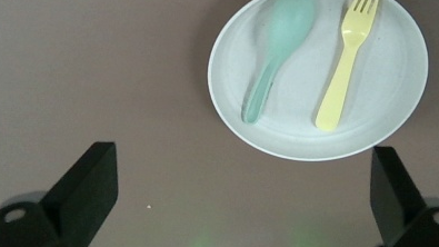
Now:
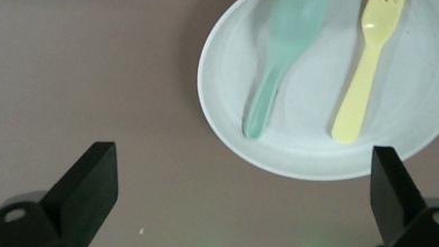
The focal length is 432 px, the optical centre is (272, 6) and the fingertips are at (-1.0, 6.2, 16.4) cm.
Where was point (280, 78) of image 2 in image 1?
[274, 73]
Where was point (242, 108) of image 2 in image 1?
[242, 97]
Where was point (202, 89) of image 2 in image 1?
[211, 79]
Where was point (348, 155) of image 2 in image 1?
[329, 141]
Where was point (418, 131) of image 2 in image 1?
[386, 123]
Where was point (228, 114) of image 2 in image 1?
[230, 101]
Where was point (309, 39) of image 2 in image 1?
[299, 41]
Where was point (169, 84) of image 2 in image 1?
[183, 74]
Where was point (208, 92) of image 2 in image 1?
[215, 82]
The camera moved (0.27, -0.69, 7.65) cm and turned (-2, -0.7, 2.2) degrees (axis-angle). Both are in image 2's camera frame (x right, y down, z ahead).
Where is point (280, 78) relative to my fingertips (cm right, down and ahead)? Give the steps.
Match in image 1: (274, 73)
Lens distortion: small
Corrected for the turn = (274, 73) rotated by (2, 0.7, -2.2) degrees = (282, 57)
Parallax in y = 57 − 78 = -21 px
Pixels from centre = 57 − 6 = 51 px
Depth = (focal length × move down − pixels from centre × move ahead) ÷ parallax = (432 × (-0.69) − 51 × 7.65) ÷ (-21) = (-298.08 − 390.15) ÷ (-21) = -688.23 ÷ (-21) = 32.8 cm
Right of the camera = (x − centre x) × depth ÷ focal length = (280 − 272) × 32.8 ÷ 432 = 0.6 cm
Down from the camera = (y − centre y) × depth ÷ focal length = (78 − 6) × 32.8 ÷ 432 = 5.5 cm
Offset = (right, down, depth) − fingertips = (0.6, 5.5, 32.8) − (-1.0, 6.2, 16.4) = (1.6, -0.7, 16.4) cm
Between the fingers? no
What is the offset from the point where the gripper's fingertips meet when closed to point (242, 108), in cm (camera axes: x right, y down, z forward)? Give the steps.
Match in image 1: (242, 97)
Lens distortion: small
Corrected for the turn = (242, 97) rotated by (2, 0.7, -2.2) degrees = (251, 82)
Parallax in y = 82 − 108 = -26 px
Pixels from centre = 82 − 6 = 76 px
Depth = (focal length × move down − pixels from centre × move ahead) ÷ parallax = (432 × (-0.69) − 76 × 7.65) ÷ (-26) = (-298.08 − 581.4) ÷ (-26) = -879.48 ÷ (-26) = 33.8 cm
Right of the camera = (x − centre x) × depth ÷ focal length = (242 − 272) × 33.8 ÷ 432 = -2.3 cm
Down from the camera = (y − centre y) × depth ÷ focal length = (108 − 6) × 33.8 ÷ 432 = 8.0 cm
Offset = (right, down, depth) − fingertips = (-2.3, 8.0, 33.8) − (-1.0, 6.2, 16.4) = (-1.3, 1.8, 17.4) cm
Between the fingers? no
